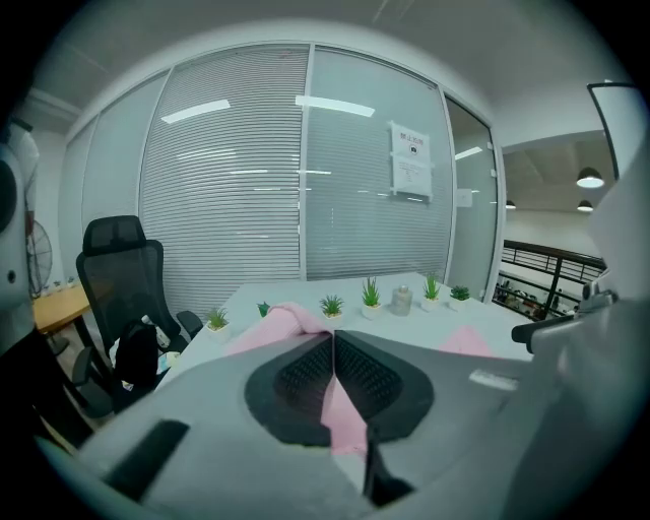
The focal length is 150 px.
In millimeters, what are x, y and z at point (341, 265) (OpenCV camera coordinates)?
(67, 52, 882)

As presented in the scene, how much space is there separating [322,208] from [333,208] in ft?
0.202

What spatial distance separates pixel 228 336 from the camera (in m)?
0.325

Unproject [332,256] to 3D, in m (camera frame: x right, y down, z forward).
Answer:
(0.013, -0.001, 0.862)

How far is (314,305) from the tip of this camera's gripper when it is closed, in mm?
450

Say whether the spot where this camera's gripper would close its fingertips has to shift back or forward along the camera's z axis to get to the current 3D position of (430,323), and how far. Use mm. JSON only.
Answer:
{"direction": "forward", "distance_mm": 292}

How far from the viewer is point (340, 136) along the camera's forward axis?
734 millimetres

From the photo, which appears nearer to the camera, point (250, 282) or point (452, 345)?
point (452, 345)

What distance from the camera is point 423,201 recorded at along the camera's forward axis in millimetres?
911

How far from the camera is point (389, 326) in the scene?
0.409 meters

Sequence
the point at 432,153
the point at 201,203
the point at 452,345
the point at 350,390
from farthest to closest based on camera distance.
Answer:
the point at 432,153, the point at 201,203, the point at 452,345, the point at 350,390

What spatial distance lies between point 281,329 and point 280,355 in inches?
1.43

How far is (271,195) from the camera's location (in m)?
0.730

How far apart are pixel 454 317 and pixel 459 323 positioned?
0.125 ft

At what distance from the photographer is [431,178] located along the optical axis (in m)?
0.876

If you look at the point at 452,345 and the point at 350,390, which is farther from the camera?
the point at 452,345

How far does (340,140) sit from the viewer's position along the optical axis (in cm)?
74.0

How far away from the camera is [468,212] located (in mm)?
1230

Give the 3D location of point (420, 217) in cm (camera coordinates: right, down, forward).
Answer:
(61.2, -26.3, 93.1)

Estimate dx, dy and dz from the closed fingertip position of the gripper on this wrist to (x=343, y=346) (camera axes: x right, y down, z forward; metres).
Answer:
(0.001, 0.007, -0.016)

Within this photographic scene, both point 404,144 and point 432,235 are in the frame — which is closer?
point 404,144

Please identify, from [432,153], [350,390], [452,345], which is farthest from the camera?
[432,153]

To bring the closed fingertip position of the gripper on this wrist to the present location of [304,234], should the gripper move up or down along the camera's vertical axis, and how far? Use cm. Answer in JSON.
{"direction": "up", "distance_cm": 17.2}

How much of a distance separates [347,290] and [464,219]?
1596mm

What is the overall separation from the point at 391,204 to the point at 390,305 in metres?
0.623

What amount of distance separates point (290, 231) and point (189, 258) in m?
0.626

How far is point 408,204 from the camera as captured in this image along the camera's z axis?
0.895 metres
